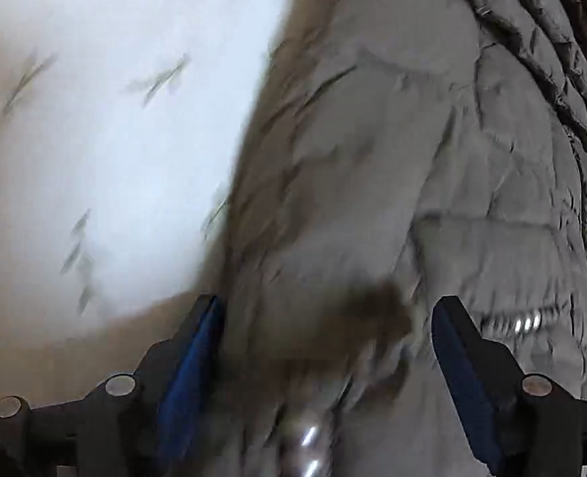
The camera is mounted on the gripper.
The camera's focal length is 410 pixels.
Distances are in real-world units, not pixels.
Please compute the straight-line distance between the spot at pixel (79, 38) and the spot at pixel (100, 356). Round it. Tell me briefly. I get 9 centimetres.
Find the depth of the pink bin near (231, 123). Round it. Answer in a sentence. I'd need a view that shows the pink bin, and this one doesn't.
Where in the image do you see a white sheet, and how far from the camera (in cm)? (18, 29), 9 centimetres
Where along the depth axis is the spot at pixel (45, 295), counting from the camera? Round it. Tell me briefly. I'd say 9 centimetres.
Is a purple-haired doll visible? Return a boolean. False
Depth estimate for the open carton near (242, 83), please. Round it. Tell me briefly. This photo doesn't show any open carton.
